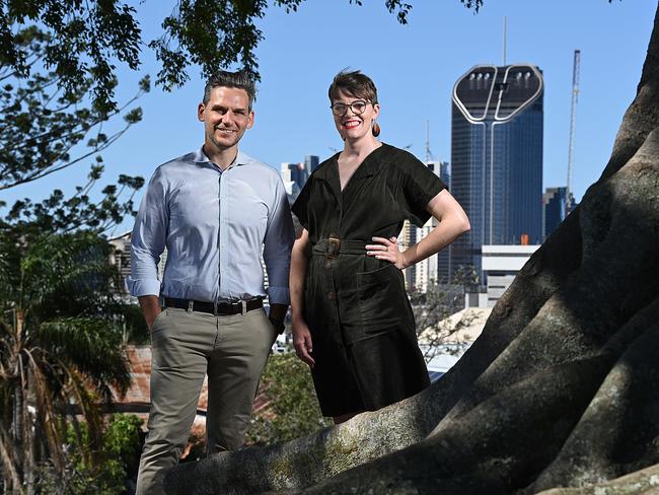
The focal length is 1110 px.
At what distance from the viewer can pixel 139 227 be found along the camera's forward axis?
4.83 m

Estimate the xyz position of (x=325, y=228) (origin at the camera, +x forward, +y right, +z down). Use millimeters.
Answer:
(4684, -15, -79)

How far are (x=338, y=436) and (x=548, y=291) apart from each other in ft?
3.15

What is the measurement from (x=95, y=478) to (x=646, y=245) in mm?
22049

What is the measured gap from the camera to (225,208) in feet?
15.4

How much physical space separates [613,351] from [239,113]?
2024 millimetres

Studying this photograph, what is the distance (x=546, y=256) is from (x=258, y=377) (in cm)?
139

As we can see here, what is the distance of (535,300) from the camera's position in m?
4.17

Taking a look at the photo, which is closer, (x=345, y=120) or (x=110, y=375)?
(x=345, y=120)

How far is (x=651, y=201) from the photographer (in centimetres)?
381

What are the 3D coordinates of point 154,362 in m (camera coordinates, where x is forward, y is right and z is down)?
(4.74, -0.75, 0.49)

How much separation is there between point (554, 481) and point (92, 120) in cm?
2304

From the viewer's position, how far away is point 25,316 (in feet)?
76.1

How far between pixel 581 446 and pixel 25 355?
837 inches

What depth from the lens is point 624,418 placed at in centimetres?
313

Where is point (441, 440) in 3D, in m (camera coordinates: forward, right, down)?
(3.33, 0.34, 0.58)

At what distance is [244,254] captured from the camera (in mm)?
4719

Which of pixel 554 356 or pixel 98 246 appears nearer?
pixel 554 356

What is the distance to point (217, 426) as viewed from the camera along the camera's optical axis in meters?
4.80

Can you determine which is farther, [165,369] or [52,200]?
[52,200]

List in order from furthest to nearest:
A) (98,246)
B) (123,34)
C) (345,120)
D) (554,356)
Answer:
(98,246), (123,34), (345,120), (554,356)

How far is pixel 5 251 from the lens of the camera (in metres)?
22.3

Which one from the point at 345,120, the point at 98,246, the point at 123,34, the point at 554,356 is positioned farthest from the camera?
the point at 98,246
